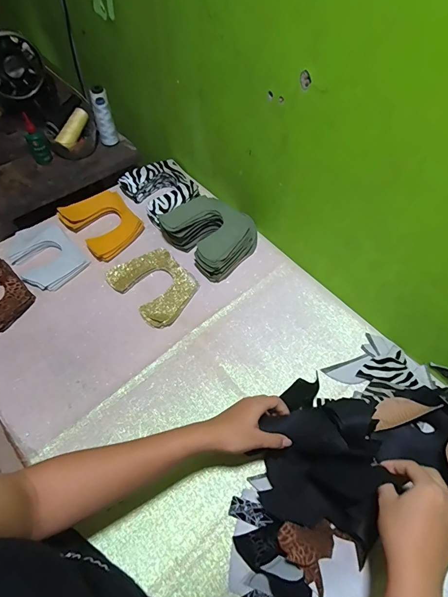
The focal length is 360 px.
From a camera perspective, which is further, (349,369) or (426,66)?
(349,369)

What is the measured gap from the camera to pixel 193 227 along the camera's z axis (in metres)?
0.736

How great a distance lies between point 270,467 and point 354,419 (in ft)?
0.498

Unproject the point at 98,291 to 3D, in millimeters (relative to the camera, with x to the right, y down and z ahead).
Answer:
(-249, -14, 707)

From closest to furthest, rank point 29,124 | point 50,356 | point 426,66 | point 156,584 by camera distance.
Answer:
1. point 426,66
2. point 156,584
3. point 50,356
4. point 29,124

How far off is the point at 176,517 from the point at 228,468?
98 millimetres

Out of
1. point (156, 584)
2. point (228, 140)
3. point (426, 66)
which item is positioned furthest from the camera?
point (228, 140)

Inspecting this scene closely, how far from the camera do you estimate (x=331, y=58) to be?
0.469 metres

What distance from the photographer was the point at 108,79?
3.290 feet

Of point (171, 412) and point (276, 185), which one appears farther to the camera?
point (276, 185)

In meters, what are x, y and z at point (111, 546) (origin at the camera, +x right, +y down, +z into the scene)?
(-0.152, 0.337, 0.480)

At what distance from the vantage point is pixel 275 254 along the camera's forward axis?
771 millimetres

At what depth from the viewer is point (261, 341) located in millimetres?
658

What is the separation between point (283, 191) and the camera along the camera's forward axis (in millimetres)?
673

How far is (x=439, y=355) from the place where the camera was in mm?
585

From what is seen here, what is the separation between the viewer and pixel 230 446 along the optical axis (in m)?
0.435

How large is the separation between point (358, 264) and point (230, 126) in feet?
1.228

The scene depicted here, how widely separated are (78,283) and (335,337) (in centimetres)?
51.7

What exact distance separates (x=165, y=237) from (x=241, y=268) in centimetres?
18.3

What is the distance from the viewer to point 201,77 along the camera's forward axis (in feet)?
2.379

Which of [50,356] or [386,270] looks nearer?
[386,270]

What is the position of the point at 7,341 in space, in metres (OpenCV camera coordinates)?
(-0.397, 0.079, 0.649)

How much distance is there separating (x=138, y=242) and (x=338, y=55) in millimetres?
501
